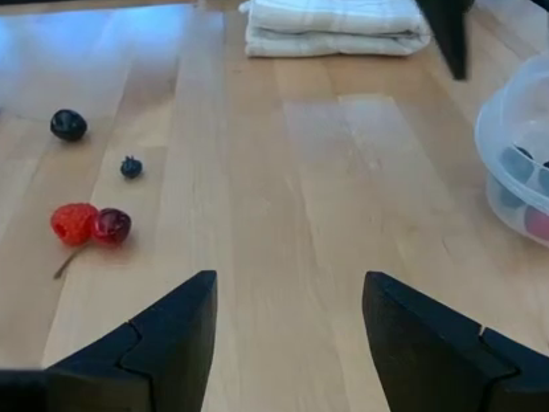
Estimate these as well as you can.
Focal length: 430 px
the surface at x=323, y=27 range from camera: 0.402 m
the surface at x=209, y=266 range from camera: 0.235 m
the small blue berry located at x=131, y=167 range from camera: 0.289 m
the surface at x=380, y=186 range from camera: 0.285 m
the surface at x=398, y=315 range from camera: 0.085 m
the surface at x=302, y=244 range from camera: 0.247 m
